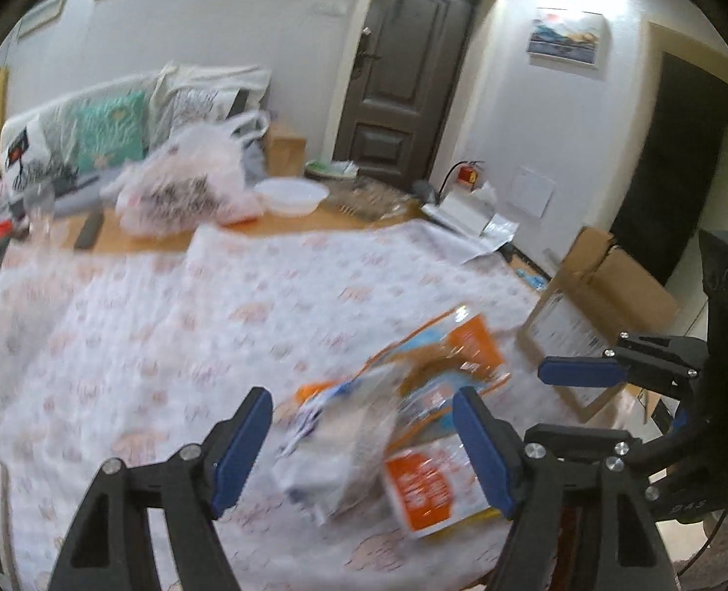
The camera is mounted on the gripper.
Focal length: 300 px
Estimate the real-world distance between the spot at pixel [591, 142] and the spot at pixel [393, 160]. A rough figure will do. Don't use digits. one hundred forty-five centimetres
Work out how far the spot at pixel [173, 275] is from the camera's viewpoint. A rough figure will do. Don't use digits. thirty-three centimetres
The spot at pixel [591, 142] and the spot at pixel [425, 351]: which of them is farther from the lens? the spot at pixel [591, 142]
